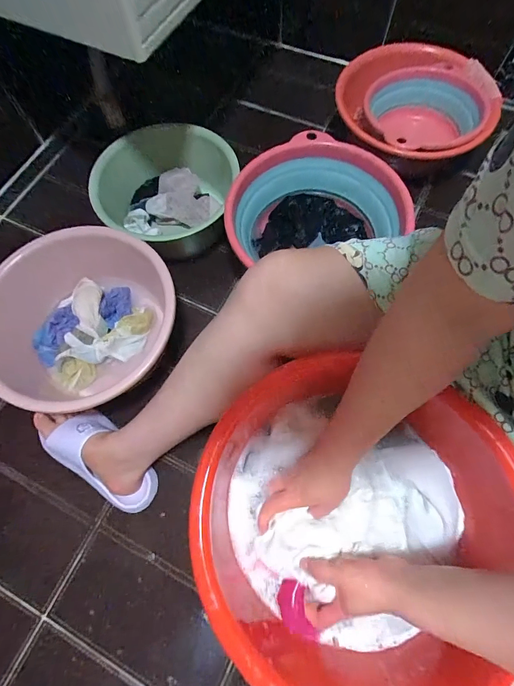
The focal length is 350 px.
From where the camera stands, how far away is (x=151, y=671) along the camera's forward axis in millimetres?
539

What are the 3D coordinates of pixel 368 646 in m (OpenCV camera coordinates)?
(0.130, 0.354, 0.404)

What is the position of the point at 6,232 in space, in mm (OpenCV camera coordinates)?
(-603, -267, 836)

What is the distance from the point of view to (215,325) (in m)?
0.478

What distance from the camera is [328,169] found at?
76.7cm

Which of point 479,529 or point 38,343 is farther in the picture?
point 38,343

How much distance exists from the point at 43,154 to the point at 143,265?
0.438 m

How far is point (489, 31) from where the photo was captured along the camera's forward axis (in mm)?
815

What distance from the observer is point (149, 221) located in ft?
2.640

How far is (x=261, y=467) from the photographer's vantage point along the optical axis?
18.90 inches

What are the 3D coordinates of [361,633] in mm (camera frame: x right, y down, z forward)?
(125, 345, 413)

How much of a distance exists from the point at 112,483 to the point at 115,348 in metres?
0.257

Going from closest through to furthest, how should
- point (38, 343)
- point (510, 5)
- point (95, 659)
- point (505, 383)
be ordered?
point (505, 383) < point (95, 659) < point (38, 343) < point (510, 5)

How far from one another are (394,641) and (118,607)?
0.429 metres

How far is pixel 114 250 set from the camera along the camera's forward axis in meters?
0.709

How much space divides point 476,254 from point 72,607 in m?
0.745

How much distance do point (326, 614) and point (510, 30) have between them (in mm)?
1270

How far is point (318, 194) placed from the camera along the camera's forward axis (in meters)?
0.803

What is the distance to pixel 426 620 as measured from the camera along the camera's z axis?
32.2cm

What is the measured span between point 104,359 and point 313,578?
524mm

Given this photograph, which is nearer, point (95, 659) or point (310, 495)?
point (310, 495)

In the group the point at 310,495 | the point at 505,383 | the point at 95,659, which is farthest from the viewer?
the point at 95,659
